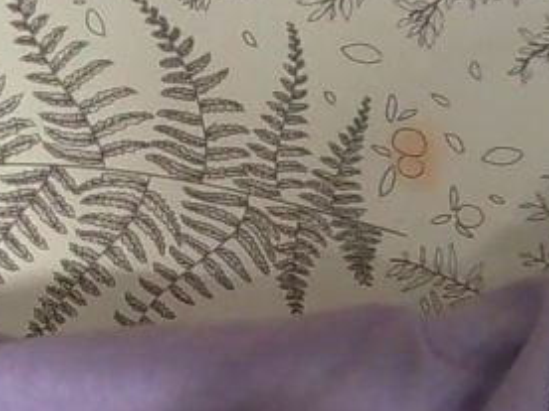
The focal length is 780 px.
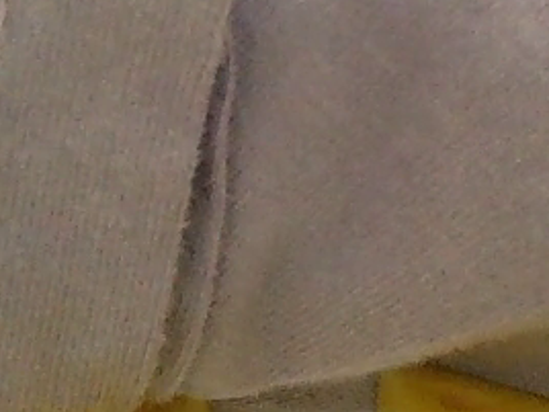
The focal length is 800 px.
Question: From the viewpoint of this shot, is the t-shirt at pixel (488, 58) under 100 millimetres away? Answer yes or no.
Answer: Yes.

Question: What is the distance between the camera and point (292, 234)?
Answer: 72 millimetres or so.

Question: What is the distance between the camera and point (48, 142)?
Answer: The depth is 61 millimetres.

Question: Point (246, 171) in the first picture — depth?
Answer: I'd say 199 millimetres.

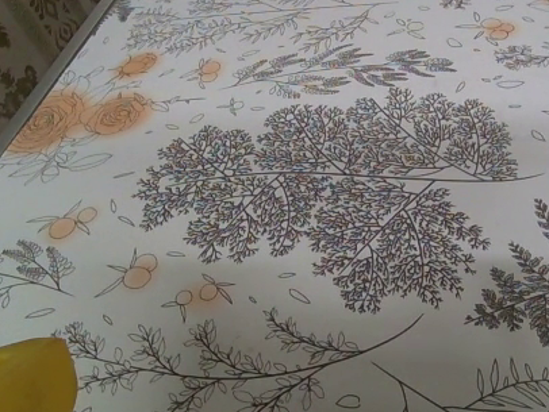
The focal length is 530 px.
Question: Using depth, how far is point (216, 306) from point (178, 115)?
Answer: Approximately 107 millimetres.

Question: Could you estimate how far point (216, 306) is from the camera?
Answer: That's 189 millimetres.

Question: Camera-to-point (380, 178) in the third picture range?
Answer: 204 millimetres from the camera.

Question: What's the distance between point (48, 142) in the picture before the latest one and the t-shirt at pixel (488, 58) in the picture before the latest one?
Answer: Just about 37 millimetres.

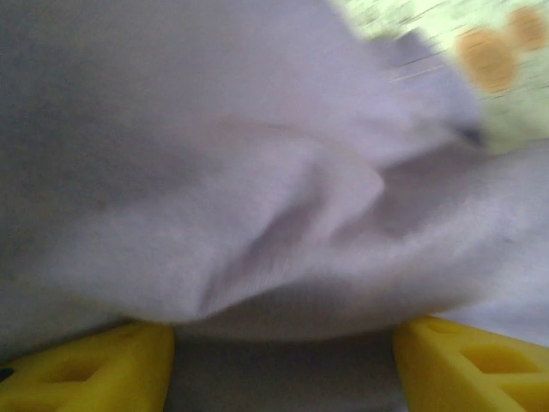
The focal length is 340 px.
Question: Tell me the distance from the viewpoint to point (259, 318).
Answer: Maybe 92 millimetres.

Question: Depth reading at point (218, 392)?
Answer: 90 millimetres or so.

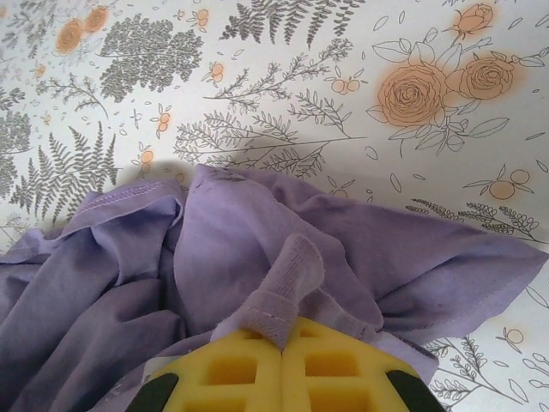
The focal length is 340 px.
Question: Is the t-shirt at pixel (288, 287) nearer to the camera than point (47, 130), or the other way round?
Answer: The t-shirt at pixel (288, 287) is nearer the lens.

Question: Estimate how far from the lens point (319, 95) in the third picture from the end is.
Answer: Close to 241 millimetres.

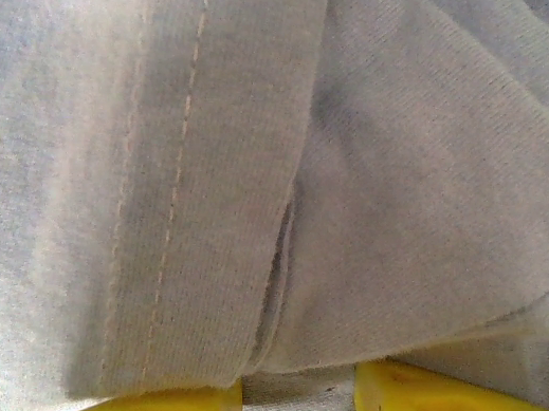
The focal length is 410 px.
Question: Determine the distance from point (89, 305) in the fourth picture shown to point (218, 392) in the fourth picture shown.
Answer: That's roughly 41 millimetres.

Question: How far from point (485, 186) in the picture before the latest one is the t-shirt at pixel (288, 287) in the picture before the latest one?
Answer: Looks like 152 millimetres.

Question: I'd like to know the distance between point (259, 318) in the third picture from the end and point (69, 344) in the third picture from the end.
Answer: Just about 45 millimetres.

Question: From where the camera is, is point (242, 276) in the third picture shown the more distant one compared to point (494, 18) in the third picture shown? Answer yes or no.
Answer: No.

